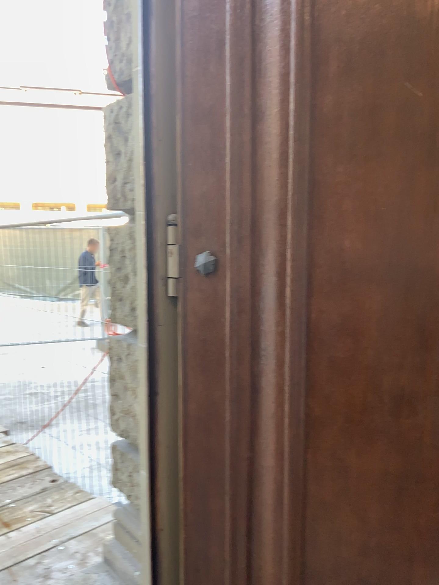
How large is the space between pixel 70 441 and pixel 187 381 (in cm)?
340

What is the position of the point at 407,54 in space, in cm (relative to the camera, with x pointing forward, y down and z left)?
(107, -51, -41)

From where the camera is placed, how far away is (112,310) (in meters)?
2.15

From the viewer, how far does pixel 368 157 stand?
44.1 inches

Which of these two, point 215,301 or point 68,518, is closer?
point 215,301

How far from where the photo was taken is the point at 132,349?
80.7 inches

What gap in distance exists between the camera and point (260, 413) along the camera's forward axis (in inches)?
50.6

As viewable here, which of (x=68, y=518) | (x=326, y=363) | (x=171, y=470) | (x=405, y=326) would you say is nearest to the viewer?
(x=405, y=326)

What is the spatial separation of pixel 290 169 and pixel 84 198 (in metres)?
2.08

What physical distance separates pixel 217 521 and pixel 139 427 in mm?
752

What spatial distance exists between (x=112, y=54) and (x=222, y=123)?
1059 mm

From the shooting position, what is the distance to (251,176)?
1240 mm

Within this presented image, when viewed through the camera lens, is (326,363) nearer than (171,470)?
Yes

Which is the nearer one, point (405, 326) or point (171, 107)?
point (405, 326)

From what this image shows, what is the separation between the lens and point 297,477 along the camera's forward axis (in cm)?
125

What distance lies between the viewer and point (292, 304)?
120 centimetres

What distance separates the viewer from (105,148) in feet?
6.77

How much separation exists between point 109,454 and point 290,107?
5.70ft

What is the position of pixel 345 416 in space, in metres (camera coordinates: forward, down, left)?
(1.20, 0.32, -0.31)

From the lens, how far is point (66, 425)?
467cm

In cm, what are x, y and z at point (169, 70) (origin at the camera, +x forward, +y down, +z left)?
(130, -58, 13)

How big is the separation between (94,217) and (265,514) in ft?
6.73

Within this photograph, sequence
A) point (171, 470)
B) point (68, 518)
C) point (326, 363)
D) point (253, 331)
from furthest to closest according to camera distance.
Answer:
point (68, 518) > point (171, 470) > point (253, 331) > point (326, 363)
